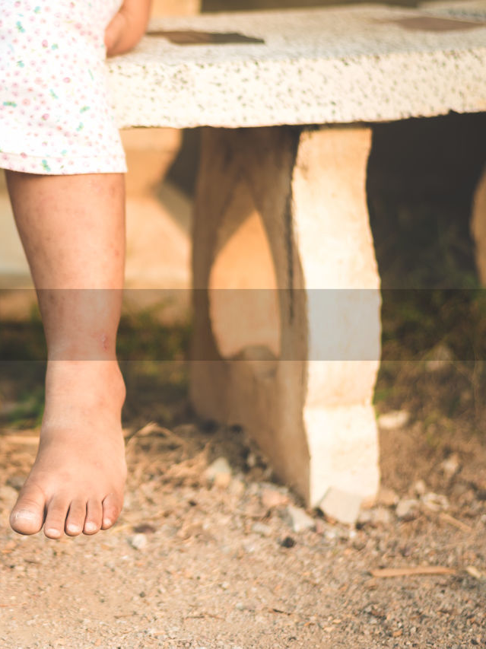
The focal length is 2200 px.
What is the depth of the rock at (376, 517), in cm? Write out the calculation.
Edges: (357, 520), (391, 516)
True size ≈ 2.6 cm
Size in the image = sqrt((391 - 357)^2 + (520 - 516)^2) = 34 px
Depth = focal length * true size / size in the image = 2200 * 2.6 / 34 = 168.2 cm
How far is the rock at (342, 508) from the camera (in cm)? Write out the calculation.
Edges: (319, 502), (358, 516)
True size ≈ 3.1 cm
Size in the image = sqrt((358 - 319)^2 + (516 - 502)^2) = 41 px
Depth = focal length * true size / size in the image = 2200 * 3.1 / 41 = 166.3 cm
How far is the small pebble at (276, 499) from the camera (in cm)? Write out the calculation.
Edges: (260, 498), (288, 498)
True size ≈ 2.2 cm
Size in the image = 288 - 260 = 28 px
Depth = focal length * true size / size in the image = 2200 * 2.2 / 28 = 172.9 cm
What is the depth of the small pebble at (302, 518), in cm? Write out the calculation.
Edges: (290, 504), (301, 531)
True size ≈ 2.2 cm
Size in the image = sqrt((301 - 290)^2 + (531 - 504)^2) = 29 px
Depth = focal length * true size / size in the image = 2200 * 2.2 / 29 = 166.9 cm
